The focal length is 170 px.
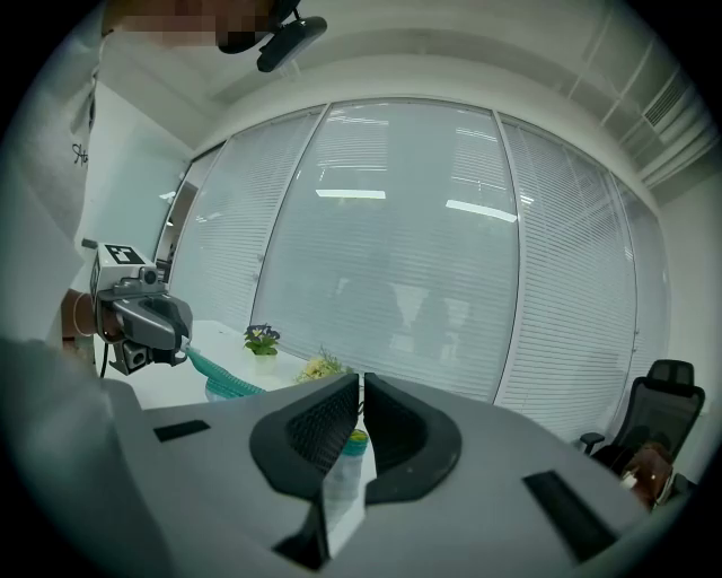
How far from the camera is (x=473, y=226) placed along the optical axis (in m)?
0.565

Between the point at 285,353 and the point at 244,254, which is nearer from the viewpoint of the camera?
the point at 285,353

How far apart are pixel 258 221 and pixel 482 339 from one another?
112.7 centimetres

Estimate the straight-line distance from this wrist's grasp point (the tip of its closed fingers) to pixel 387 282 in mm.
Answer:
527

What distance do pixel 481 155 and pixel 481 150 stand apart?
0.035 metres

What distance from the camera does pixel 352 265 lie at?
0.652m

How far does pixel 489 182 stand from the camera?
56.0cm

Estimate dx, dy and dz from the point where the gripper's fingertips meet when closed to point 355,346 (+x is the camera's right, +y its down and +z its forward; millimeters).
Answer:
(-19, 158, 513)

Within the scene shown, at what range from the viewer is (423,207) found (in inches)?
24.21

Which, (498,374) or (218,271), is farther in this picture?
(218,271)

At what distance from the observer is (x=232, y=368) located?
1.312 feet

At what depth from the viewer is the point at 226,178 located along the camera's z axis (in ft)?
3.003

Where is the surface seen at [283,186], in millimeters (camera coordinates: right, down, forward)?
(-411, -536, 760)

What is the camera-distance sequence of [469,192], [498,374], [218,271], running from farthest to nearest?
1. [218,271]
2. [469,192]
3. [498,374]

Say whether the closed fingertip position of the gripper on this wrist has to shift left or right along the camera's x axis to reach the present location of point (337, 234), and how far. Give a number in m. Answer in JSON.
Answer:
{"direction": "left", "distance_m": 0.096}

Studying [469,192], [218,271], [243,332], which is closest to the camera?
[469,192]

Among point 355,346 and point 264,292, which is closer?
point 355,346

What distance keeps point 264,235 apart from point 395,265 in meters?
0.643

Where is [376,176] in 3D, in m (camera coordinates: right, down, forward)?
(0.059, -0.500, 0.670)

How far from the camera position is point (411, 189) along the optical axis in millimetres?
632

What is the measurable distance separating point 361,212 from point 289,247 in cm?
35.3

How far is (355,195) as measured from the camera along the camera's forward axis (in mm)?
679

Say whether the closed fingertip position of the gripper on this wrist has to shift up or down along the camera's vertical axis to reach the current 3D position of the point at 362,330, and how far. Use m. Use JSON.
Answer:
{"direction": "down", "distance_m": 0.097}

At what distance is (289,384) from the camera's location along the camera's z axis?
1.372 ft

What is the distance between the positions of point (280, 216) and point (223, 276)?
0.460 meters

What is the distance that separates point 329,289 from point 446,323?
1.477 ft

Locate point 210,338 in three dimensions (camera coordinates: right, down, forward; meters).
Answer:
(-0.601, 0.190, 0.526)
